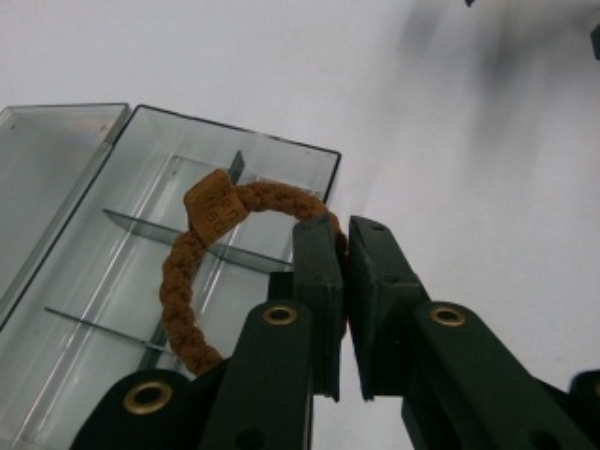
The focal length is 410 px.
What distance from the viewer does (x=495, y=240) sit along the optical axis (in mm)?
242

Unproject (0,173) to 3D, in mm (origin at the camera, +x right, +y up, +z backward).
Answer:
(-197, 34, -268)

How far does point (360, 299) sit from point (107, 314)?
0.191m

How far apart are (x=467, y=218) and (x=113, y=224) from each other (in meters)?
0.216

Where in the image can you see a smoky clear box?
[27,233]

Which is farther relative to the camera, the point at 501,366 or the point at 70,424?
the point at 70,424

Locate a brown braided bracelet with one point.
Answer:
(184, 272)

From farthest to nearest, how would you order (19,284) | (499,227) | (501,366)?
(499,227), (19,284), (501,366)

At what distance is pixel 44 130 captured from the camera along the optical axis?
0.283 m

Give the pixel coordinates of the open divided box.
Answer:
[15,310]

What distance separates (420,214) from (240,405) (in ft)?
0.717

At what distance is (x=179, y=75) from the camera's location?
0.306 m

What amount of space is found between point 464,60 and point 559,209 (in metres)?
0.133

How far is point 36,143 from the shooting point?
27.8 centimetres

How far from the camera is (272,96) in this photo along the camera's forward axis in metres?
0.295

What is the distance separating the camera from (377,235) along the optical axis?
91 mm

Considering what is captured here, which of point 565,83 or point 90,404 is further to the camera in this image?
point 565,83

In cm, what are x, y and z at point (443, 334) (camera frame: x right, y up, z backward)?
(2.3, -1.7, -6.4)

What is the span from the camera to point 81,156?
27.3 centimetres

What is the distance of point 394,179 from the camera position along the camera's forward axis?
0.860 feet
